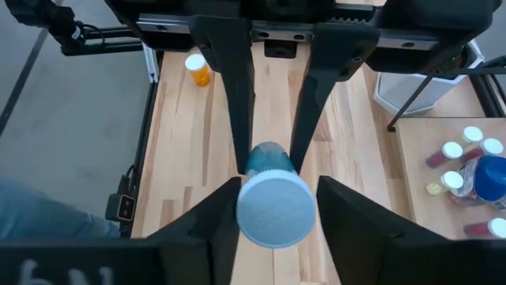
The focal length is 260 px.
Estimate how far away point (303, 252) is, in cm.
45.4
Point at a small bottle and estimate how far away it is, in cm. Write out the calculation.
Location: (451, 151)
Edge pixels: (426, 163), (460, 146)
Apparent size = sqrt((460 - 426)**2 + (163 - 146)**2) = 38 px
True size ~ 6.2 cm
Depth = focal length * true size / apparent size = 260 * 6.2 / 38 = 42.4 cm
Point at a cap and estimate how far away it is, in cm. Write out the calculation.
Location: (277, 203)
Edge pixels: (236, 209), (315, 209)
Apparent size = 315 - 236 = 79 px
True size ~ 2.6 cm
Depth = focal length * true size / apparent size = 260 * 2.6 / 79 = 8.6 cm
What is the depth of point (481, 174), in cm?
35.9
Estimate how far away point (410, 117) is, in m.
0.496
